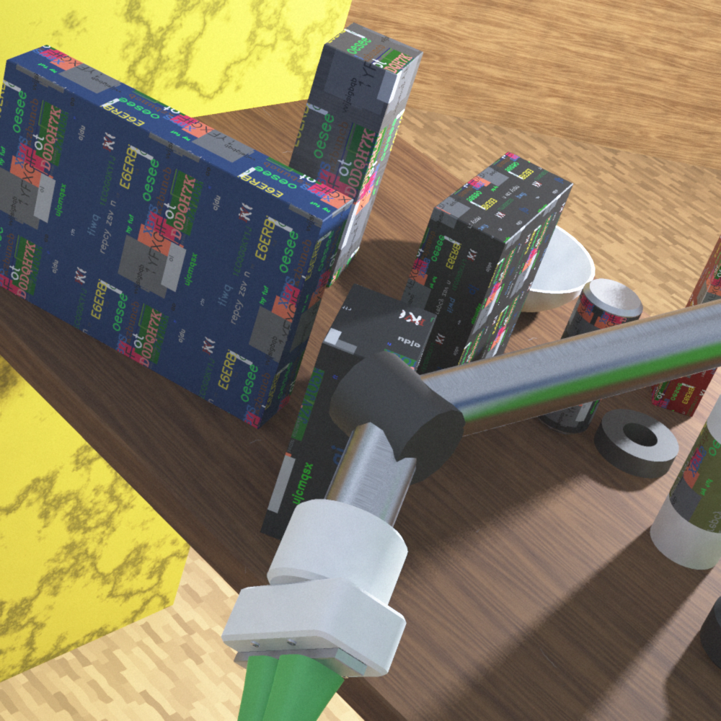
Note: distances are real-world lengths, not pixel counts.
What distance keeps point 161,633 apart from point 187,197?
3.970 ft

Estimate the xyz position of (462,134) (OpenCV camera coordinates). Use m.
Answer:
(0.270, -0.599, 3.942)

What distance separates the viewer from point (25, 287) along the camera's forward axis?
1.224m

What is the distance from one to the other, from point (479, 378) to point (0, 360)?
37.13 inches

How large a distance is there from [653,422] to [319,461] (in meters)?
0.403

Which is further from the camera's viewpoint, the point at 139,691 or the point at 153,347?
the point at 139,691

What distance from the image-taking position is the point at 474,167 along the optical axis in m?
3.797

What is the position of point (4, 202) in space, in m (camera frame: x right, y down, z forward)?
(-0.286, -0.127, 1.197)

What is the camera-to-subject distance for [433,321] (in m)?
1.046

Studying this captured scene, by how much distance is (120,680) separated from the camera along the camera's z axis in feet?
6.883

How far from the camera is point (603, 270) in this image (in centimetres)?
353.8

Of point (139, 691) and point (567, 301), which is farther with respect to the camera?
point (139, 691)

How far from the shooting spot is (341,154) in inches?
51.75

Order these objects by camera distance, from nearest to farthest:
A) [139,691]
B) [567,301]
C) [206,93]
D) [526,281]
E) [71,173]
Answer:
[71,173], [526,281], [567,301], [206,93], [139,691]

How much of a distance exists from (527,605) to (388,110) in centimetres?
45.2

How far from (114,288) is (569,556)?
16.37 inches

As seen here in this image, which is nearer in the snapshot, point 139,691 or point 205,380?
point 205,380

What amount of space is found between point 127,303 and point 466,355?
0.272 m

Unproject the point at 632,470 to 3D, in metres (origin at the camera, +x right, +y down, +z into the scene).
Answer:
(0.233, 0.094, 1.272)

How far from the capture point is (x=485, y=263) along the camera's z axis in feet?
3.604

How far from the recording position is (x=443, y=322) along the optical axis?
1136 mm

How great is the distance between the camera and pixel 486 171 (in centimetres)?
117.4

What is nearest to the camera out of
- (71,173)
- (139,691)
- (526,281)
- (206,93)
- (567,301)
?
(71,173)
